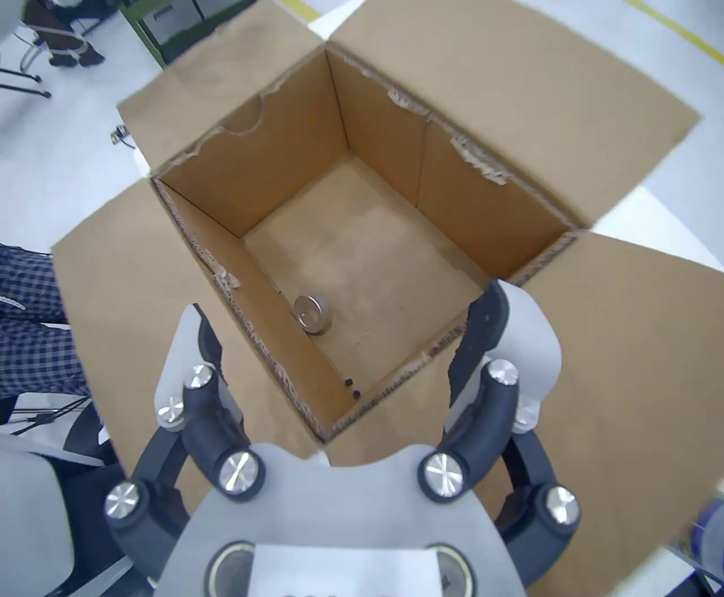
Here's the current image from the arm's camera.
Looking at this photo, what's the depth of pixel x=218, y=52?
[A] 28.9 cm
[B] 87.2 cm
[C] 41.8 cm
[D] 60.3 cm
A
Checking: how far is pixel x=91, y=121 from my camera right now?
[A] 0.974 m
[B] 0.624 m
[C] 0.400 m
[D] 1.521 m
D
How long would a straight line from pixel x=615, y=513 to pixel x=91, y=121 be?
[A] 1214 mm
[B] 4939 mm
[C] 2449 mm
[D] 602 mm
C
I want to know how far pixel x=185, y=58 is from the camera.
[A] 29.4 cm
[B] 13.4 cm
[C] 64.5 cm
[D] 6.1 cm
A
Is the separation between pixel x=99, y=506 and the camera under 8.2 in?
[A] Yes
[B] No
B
